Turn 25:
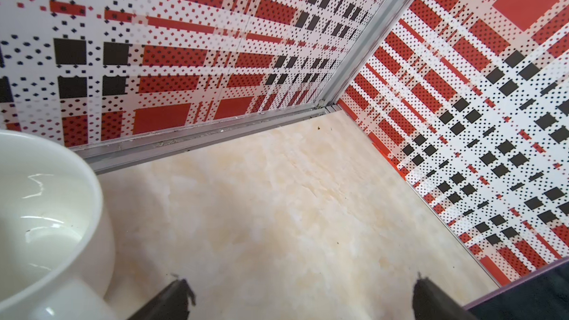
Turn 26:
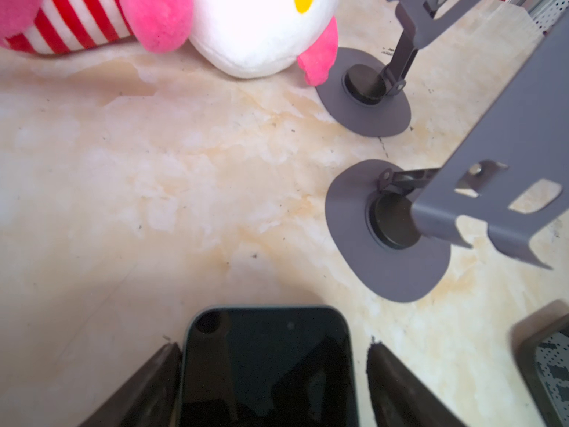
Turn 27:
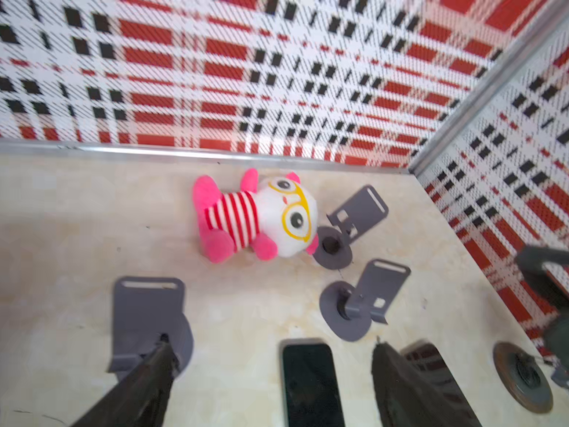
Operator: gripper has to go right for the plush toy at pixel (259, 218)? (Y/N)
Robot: N
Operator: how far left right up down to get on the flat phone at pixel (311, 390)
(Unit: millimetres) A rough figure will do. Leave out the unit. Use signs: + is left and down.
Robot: (-50, 222)
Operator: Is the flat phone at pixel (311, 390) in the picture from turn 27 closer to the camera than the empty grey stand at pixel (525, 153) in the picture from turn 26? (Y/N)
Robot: N
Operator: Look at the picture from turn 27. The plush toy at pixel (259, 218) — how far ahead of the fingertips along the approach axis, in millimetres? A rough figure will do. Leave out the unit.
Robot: 251
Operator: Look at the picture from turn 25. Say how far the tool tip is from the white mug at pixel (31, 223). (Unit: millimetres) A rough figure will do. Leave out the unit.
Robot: 175
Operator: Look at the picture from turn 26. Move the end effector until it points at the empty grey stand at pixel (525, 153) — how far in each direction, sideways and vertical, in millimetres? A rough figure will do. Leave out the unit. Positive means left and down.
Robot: (-85, -69)
